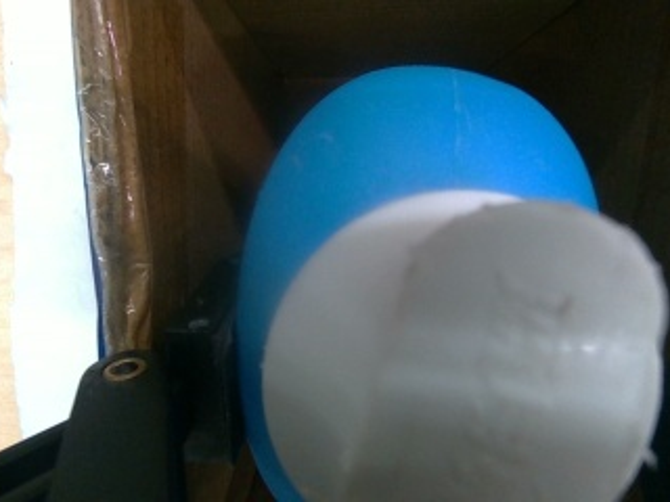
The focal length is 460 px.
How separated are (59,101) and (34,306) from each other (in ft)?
0.358

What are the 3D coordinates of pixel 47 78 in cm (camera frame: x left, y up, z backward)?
(14.1, 8.5, -22.6)

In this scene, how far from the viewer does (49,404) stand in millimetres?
257

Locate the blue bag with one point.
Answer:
(405, 210)

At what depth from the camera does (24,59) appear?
225mm

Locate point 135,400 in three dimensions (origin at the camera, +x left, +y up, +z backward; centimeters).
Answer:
(2.8, -2.1, -6.5)

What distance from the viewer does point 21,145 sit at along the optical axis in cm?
23.3

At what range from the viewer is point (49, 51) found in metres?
0.223

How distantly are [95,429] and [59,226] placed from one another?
213 mm

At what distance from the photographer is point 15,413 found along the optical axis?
0.885 ft

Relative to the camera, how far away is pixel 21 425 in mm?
264

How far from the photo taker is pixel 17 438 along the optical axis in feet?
0.894

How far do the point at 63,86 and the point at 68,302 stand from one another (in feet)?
0.363

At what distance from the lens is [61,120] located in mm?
229
